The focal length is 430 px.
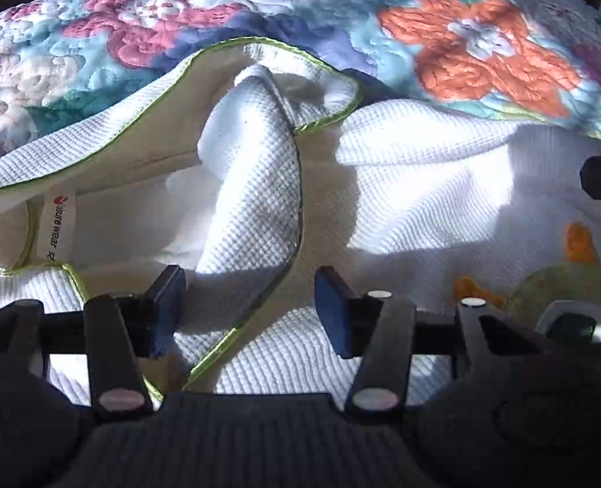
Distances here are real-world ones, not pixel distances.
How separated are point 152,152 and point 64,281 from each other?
7.6 cm

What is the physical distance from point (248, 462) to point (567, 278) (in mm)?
184

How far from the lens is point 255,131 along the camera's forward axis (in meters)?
0.167

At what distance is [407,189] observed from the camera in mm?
203

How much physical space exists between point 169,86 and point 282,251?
10.0 cm

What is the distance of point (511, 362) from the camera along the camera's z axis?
7.1cm

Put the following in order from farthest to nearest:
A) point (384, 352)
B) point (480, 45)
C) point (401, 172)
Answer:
point (480, 45) → point (401, 172) → point (384, 352)

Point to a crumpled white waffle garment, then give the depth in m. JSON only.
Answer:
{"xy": [415, 188], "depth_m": 0.204}

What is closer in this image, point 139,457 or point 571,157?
point 139,457

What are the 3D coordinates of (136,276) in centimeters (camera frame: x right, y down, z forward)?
(-6.8, 1.5, 17.3)

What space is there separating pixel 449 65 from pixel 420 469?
0.294m

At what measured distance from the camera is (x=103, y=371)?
0.223 ft

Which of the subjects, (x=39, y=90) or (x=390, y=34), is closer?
(x=39, y=90)

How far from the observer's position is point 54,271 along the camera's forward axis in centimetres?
15.3

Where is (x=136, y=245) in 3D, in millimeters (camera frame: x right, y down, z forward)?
(-73, 2, 182)

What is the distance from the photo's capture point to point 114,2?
1.035 ft

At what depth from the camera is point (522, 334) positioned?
8.4 cm

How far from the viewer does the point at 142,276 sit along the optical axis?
0.174 metres
